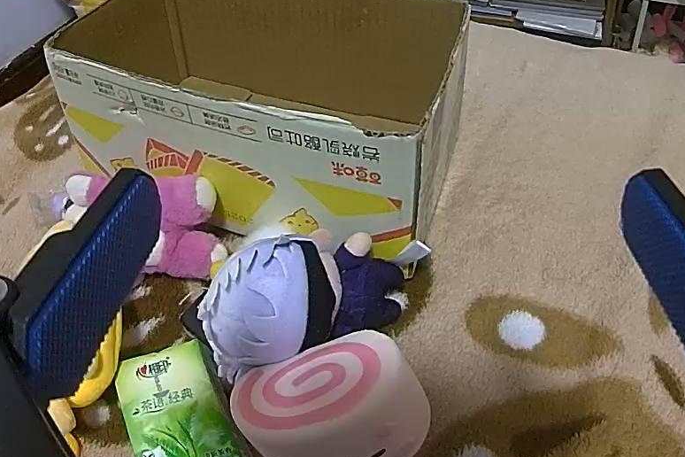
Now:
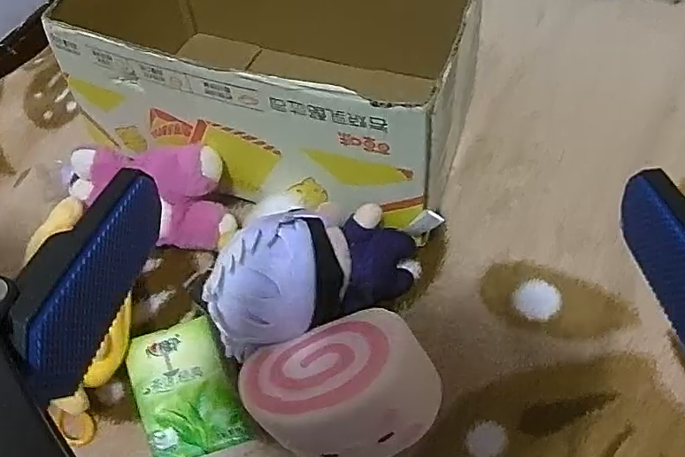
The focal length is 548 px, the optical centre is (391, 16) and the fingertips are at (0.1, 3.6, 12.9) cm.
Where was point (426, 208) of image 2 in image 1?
[414, 238]
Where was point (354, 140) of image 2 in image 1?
[347, 170]
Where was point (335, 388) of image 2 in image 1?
[327, 404]
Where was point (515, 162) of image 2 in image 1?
[500, 202]
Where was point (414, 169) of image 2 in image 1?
[403, 199]
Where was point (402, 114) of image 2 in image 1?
[394, 143]
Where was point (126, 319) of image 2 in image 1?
[116, 340]
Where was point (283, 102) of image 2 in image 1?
[281, 132]
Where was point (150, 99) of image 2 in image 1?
[147, 130]
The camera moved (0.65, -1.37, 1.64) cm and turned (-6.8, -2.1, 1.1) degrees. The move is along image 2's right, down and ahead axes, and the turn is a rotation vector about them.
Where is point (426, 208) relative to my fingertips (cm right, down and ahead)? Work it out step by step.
In image 1: (414, 238)
Lens distortion: too large to triangulate
Depth ≈ 26.6 cm
Right of the camera ≈ 1.8 cm
Down from the camera ≈ 9.8 cm
Offset = (right, down, depth) − fingertips = (1.8, 9.8, 26.6) − (0.1, 3.6, 12.9) = (1.7, 6.2, 13.7) cm
Between the fingers? no
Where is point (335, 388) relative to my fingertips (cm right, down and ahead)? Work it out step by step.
In image 1: (327, 404)
Lens distortion: too large to triangulate
Depth ≈ 18.0 cm
Right of the camera ≈ -2.2 cm
Down from the camera ≈ 14.7 cm
Offset = (right, down, depth) − fingertips = (-2.2, 14.7, 18.0) − (0.1, 3.6, 12.9) = (-2.3, 11.1, 5.1) cm
Between the fingers? no
